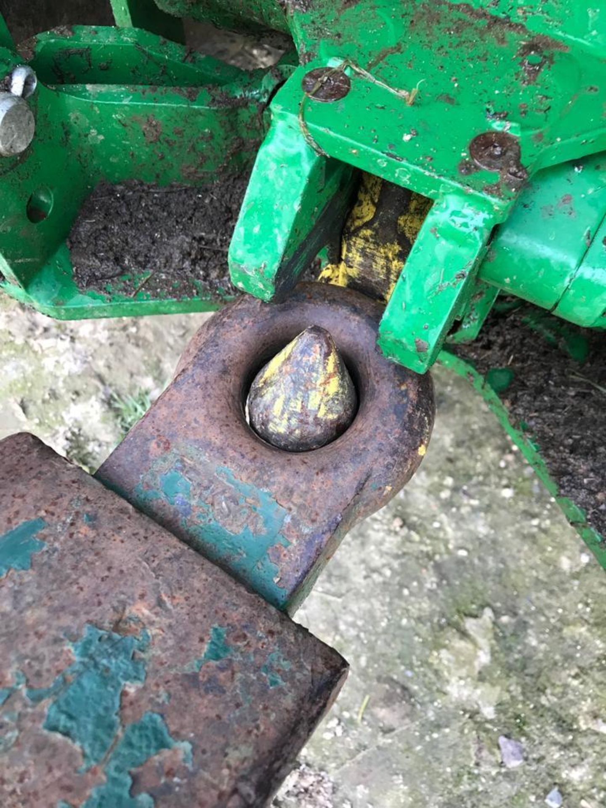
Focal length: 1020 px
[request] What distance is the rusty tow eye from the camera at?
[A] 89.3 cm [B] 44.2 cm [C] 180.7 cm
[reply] B
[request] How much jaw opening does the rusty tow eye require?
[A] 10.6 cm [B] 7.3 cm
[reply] A
